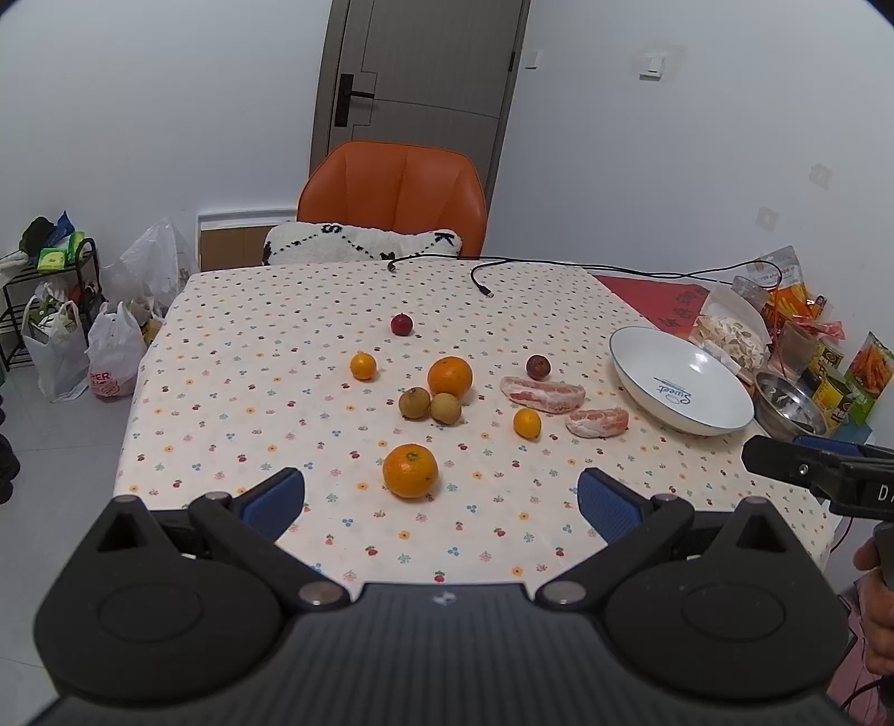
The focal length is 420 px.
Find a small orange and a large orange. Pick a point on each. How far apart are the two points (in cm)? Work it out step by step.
Small orange: at (411, 467), depth ≈ 27.7 cm
Large orange: at (451, 374), depth ≈ 37.2 cm
Gap in the image plane ≈ 6.9 cm
Depth gap = 37.2 - 27.7 = 9.5 cm
Straight-line distance = √(gap in the image plane² + depth gap²) = √(6.9² + 9.5²) = 11.7 cm
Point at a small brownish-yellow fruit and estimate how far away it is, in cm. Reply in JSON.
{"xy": [445, 409], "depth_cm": 35.3}
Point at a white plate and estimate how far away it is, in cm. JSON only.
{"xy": [687, 389], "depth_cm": 47.4}
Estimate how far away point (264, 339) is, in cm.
42.4
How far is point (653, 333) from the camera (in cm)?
52.0
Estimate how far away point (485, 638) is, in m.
0.05
